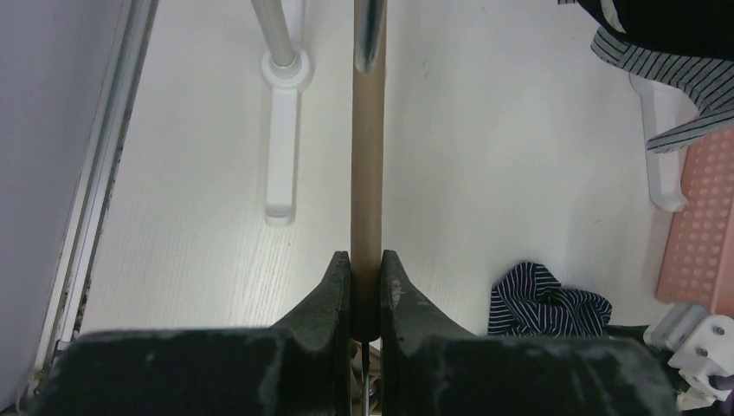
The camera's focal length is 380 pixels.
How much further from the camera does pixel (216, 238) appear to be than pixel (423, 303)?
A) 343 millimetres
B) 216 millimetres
A)
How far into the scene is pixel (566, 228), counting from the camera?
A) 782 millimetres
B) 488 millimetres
B)
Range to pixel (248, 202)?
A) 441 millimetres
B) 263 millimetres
A)
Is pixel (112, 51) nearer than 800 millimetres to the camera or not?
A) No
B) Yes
B)
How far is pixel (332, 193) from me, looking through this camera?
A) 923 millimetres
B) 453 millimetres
B)
